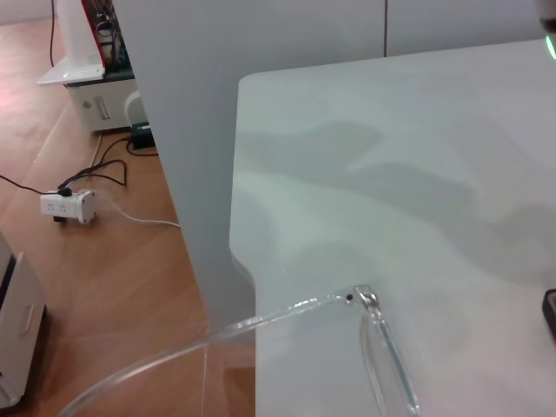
Looking at pixel (294, 357) and pixel (348, 216), the camera sits closer to pixel (294, 357).
The distance from pixel (181, 312) to pixel (348, 216) is 40.0 in.
The scene depth at pixel (521, 48) is 30.0 in.
Of pixel (53, 360) and pixel (526, 215), the one sitting further away is pixel (53, 360).
Between pixel (181, 312) and pixel (401, 210), the one lying at greater depth is pixel (181, 312).
Pixel (53, 360) lies at a distance from pixel (401, 210) of about 45.3 in.
The distance of pixel (526, 215) from pixel (294, 357) is about 9.7 in.
